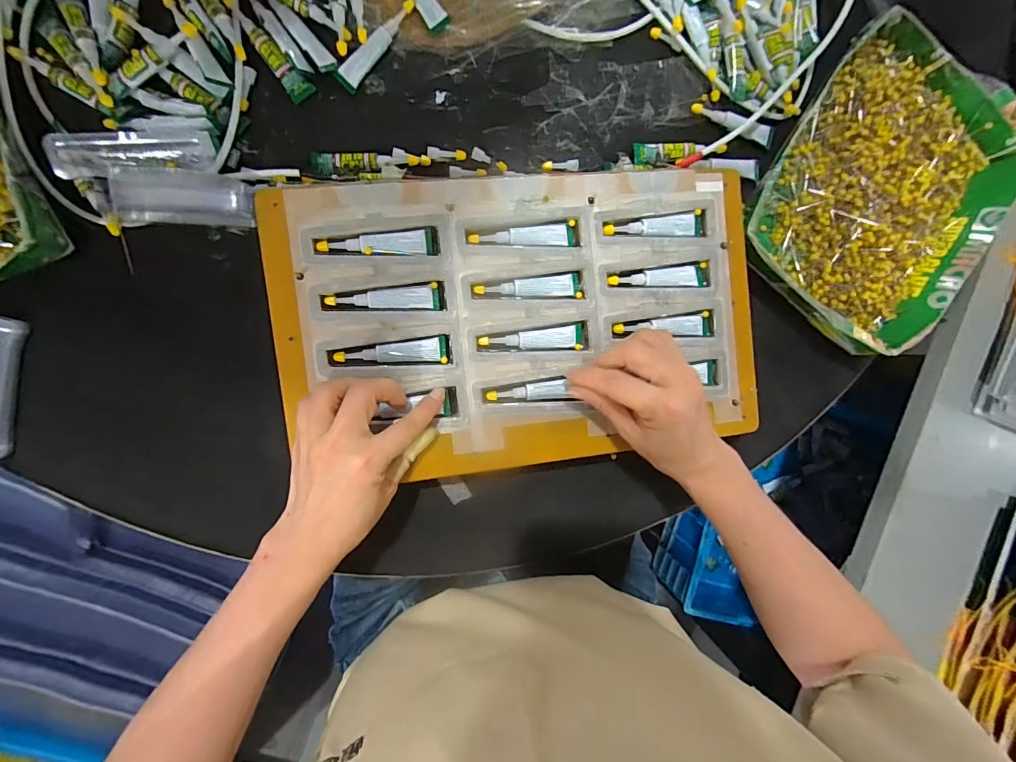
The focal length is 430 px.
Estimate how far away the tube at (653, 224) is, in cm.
35.7
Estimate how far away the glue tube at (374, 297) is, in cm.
32.4
